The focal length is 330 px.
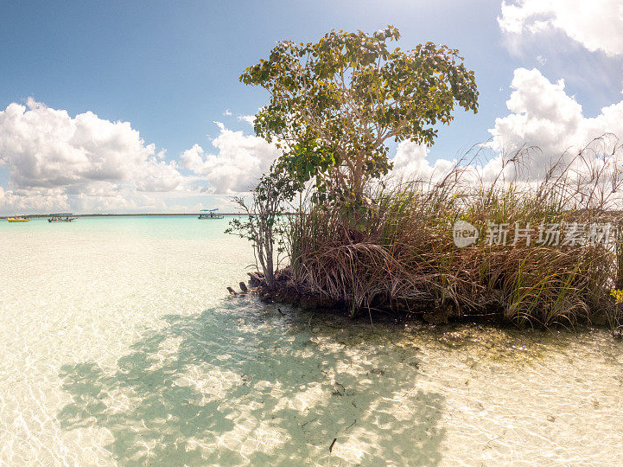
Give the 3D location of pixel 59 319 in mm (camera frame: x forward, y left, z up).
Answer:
(4801, 3836, -1305)

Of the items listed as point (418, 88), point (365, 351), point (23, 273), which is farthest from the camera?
point (23, 273)

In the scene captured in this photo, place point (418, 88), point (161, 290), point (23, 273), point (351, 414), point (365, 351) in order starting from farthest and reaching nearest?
point (23, 273) > point (161, 290) > point (418, 88) > point (365, 351) > point (351, 414)

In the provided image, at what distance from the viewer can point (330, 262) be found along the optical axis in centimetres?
494

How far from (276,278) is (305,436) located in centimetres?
386

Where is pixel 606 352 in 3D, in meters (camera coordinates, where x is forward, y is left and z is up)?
(3.55, -3.09, -1.25)

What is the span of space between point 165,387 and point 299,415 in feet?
4.33

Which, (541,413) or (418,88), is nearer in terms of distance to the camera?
(541,413)

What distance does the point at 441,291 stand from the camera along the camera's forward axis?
4463 millimetres

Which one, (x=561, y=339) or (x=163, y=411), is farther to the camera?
(x=561, y=339)

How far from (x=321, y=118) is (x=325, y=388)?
156 inches

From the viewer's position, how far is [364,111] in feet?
16.4

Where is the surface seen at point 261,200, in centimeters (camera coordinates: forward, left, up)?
(553, 86, 57)

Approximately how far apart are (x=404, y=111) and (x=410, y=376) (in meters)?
3.57

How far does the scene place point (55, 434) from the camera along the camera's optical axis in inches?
90.5

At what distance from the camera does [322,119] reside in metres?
5.28

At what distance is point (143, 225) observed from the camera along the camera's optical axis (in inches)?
1948

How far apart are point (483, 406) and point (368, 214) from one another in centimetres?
260

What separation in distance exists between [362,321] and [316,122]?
10.0 ft

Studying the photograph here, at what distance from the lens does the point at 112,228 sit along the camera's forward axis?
35.4m

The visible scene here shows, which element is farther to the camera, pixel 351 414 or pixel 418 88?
pixel 418 88

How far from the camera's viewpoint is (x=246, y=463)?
2035 mm

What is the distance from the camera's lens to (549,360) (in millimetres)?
3359
